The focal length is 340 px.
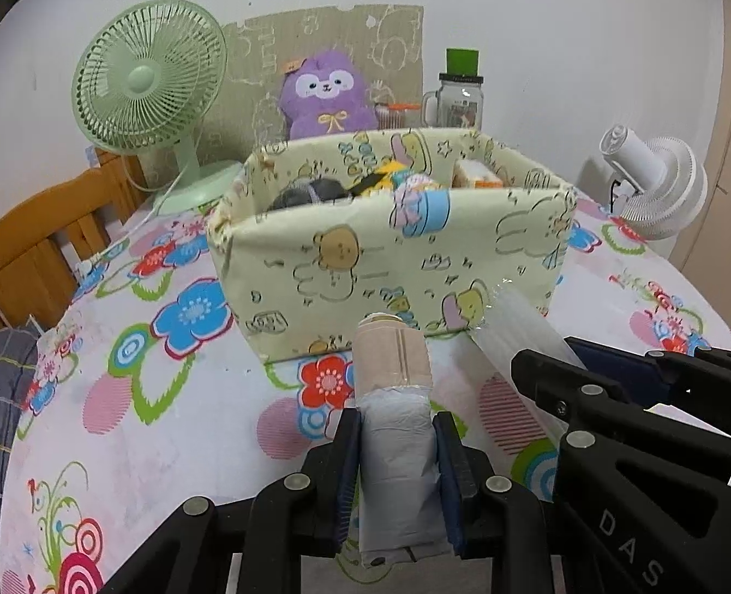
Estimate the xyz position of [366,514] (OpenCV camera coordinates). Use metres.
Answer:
(-0.001, 0.066, 0.086)

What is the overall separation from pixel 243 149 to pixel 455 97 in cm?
38.7

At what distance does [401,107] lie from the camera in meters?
0.480

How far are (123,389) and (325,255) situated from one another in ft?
0.624

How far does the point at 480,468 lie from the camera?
78 mm

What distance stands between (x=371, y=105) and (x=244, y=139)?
9.57 inches

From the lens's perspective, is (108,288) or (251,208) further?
(108,288)

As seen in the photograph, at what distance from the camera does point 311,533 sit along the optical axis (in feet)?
0.196

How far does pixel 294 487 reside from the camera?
0.231ft

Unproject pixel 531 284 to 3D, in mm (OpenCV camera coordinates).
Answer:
(101, -9, 187)

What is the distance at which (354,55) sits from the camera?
492 millimetres

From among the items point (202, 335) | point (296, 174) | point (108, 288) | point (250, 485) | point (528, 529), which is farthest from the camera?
point (108, 288)

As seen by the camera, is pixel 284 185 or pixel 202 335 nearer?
pixel 202 335

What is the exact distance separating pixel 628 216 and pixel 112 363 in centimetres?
92.3

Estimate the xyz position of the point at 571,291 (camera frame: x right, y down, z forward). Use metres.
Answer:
(0.167, -0.009, 0.236)

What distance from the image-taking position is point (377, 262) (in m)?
0.159

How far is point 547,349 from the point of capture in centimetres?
12.2

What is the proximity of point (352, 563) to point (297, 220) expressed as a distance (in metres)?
0.153

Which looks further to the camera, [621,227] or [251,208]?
[621,227]

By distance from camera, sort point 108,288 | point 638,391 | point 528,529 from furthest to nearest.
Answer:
1. point 108,288
2. point 638,391
3. point 528,529

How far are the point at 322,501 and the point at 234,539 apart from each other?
0.025 meters

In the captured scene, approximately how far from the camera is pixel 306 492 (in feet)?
0.226

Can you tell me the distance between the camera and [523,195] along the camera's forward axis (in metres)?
0.149
